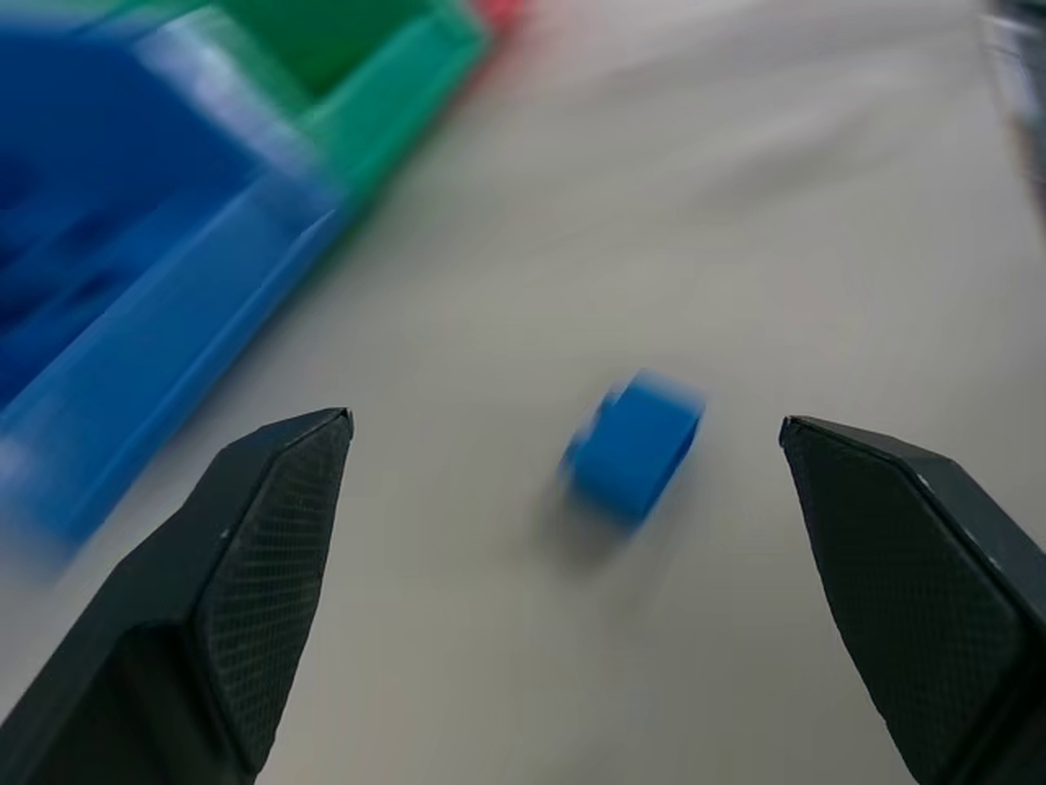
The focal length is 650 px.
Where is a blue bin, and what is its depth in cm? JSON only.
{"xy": [151, 298], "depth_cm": 16.0}
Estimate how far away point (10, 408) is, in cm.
13.4
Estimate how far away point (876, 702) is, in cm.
7.5
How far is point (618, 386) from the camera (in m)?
0.170
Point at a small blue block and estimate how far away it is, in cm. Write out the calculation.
Position in the image: (638, 440)
Opposite edges: (595, 415), (675, 469)
Span in pixels = sqrt((675 - 595)^2 + (469 - 415)^2) = 97 px
True span ≈ 2.3 cm
Depth = focal length * true span / span in pixels = 650 * 2.3 / 97 = 15.4 cm
